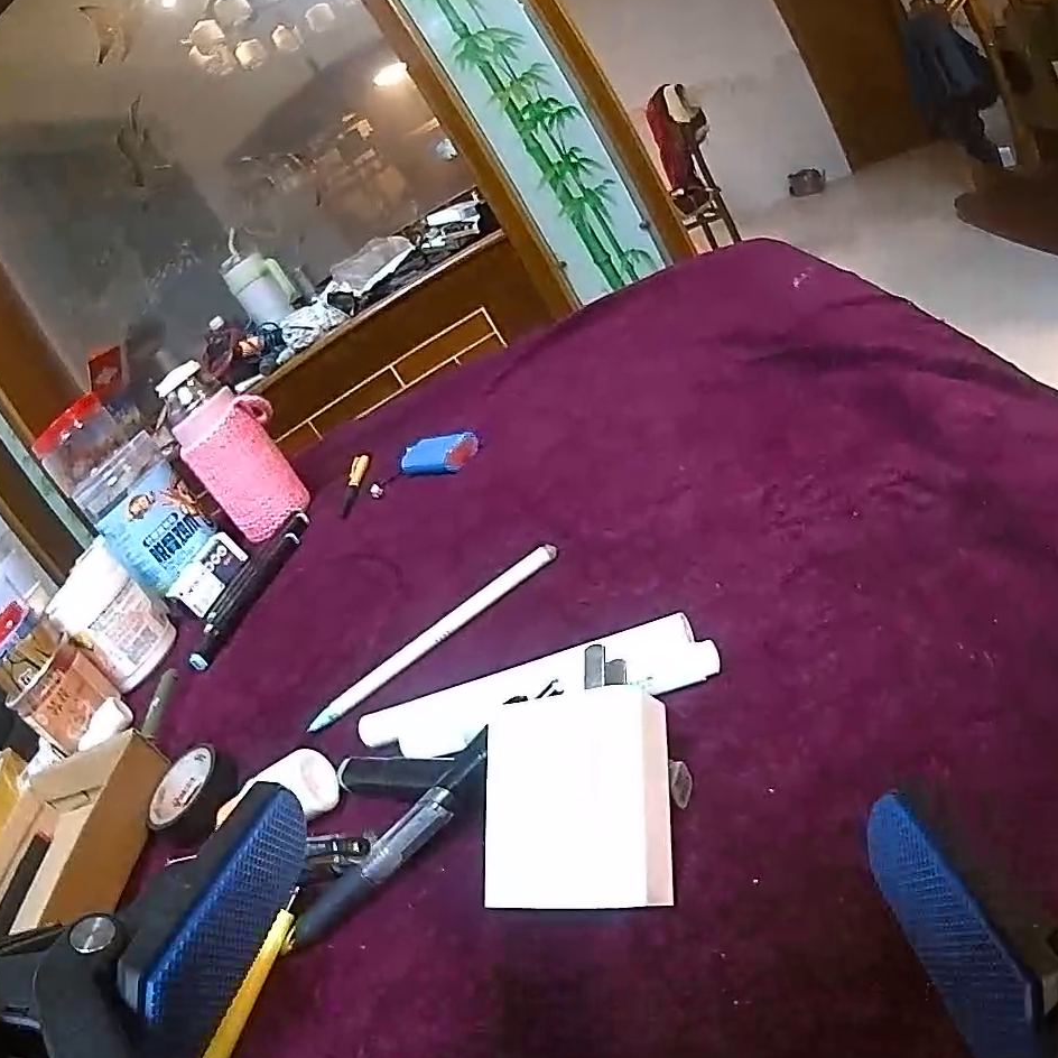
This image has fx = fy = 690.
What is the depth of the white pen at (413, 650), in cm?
33.5
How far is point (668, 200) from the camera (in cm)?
111.4
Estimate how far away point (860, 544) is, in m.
0.234
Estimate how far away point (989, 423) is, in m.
0.233
